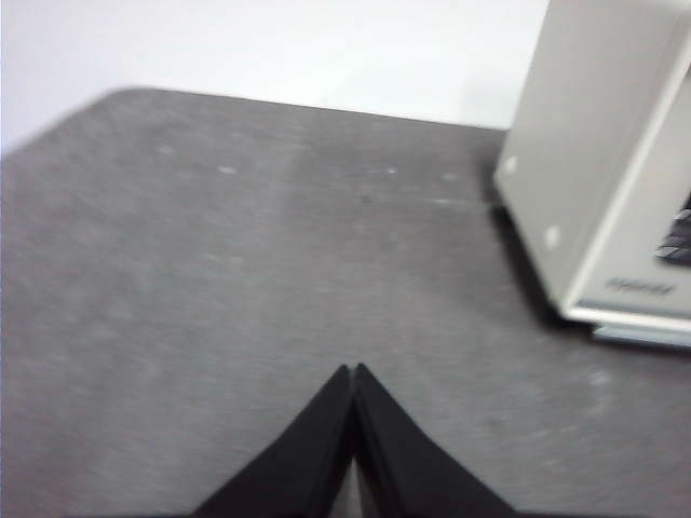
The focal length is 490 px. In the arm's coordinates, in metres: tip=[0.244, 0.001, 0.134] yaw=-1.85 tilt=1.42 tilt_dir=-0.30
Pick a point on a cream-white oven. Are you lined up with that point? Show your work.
Cream-white oven: at (605, 162)
Spot straight below the gripper: below the image
Offset right in the image ≈ 0.143 m
Offset up in the image ≈ 0.180 m
Image right, in the arm's axes = (cos(yaw), sin(yaw)) = (cos(-1.85), sin(-1.85)) = (-0.276, -0.961)
Image up, in the arm's axes = (-sin(yaw), cos(yaw)) = (0.961, -0.276)
Move = offset right × image right + offset up × image up = 0.143 × (-0.276, -0.961) + 0.180 × (0.961, -0.276) = (0.134, -0.187) m
Goal = tip + move = (0.244, 0.001) + (0.134, -0.187) = (0.378, -0.186) m
Distance to move = √(0.134² + (-0.187)²) = 0.230 m
Lined up (within 0.02 m)? 0.230 ≥ 0.02, so no
